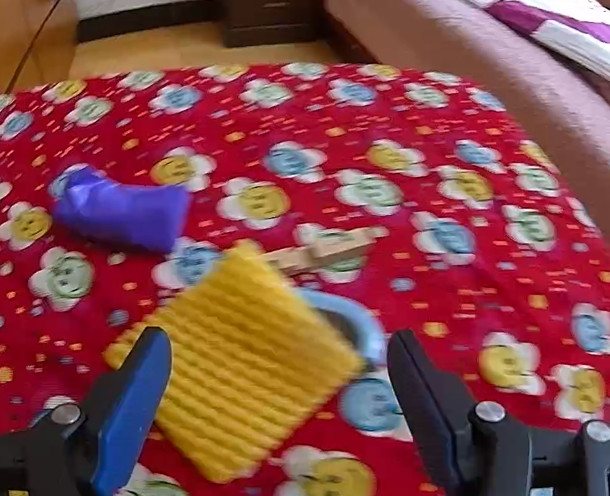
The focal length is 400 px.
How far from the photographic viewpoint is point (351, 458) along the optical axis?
151 millimetres

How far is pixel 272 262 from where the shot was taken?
8.06 inches

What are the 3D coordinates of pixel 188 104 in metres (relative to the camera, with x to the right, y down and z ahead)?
(-0.090, -0.111, 0.286)

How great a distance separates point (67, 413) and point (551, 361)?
0.22 metres

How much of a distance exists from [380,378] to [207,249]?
4.38 inches

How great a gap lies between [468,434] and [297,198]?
18.6 centimetres

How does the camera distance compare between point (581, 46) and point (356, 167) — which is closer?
point (356, 167)

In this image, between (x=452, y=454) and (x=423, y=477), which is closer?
(x=452, y=454)

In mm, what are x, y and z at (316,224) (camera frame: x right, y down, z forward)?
(7, -13, 229)

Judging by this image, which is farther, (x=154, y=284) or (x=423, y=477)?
(x=154, y=284)

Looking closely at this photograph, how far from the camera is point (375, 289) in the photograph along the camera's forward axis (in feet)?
0.67

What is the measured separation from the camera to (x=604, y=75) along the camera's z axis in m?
0.69

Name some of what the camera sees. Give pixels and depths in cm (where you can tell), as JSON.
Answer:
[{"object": "red flowered tablecloth", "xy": [289, 127], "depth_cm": 28.2}, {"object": "yellow knitted square", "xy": [244, 373], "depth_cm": 15.5}, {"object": "light blue ring", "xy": [357, 321]}, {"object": "crumpled purple wrapper", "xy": [120, 211], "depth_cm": 19.1}, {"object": "wooden clothespin", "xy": [334, 250], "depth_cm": 20.7}]

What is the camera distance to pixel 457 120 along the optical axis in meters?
0.32

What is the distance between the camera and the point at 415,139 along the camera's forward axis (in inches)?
11.37

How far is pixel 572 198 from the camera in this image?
0.27m

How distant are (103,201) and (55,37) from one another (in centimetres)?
132.9

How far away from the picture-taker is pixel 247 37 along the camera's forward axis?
1.48m
